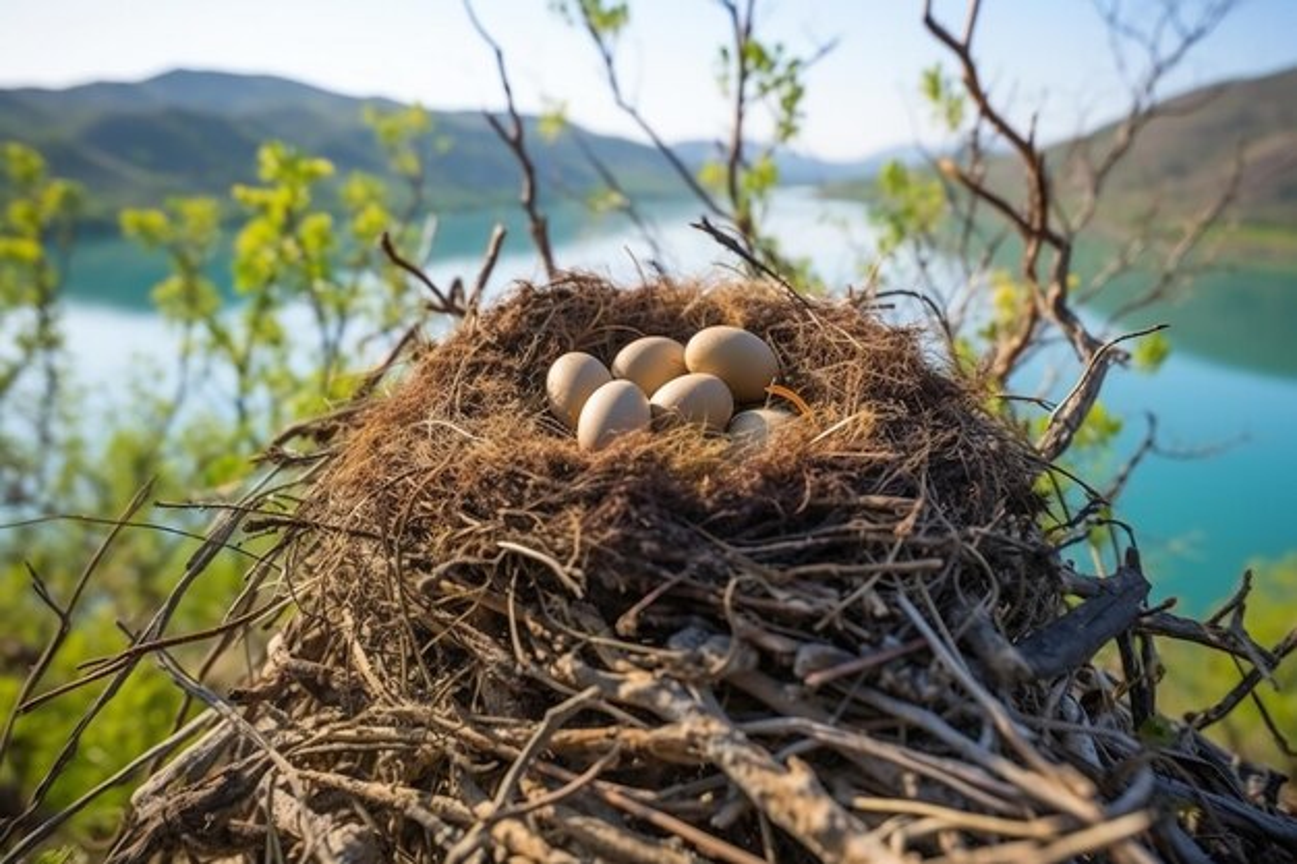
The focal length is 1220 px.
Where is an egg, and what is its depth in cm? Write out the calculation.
Location: (734, 359)
Endpoints: (690, 340), (773, 380)
Apparent size = sqrt((773 - 690)^2 + (380 - 340)^2) = 92 px
True size: about 6.3 cm
Distance = focal length * true size / apparent size = 1220 * 6.3 / 92 = 83.5 cm
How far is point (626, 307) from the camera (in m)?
0.896
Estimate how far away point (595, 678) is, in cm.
61.8
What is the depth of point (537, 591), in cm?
65.6
